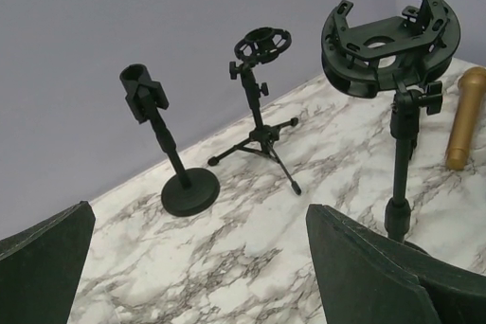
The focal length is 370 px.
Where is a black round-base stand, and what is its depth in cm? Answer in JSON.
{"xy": [182, 202], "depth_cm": 65.2}
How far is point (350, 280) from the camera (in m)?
0.102
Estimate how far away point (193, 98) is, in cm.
74.5
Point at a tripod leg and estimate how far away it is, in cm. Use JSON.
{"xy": [270, 147], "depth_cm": 65.7}
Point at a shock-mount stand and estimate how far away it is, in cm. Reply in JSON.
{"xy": [262, 45], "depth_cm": 61.1}
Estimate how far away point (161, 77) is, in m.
0.692
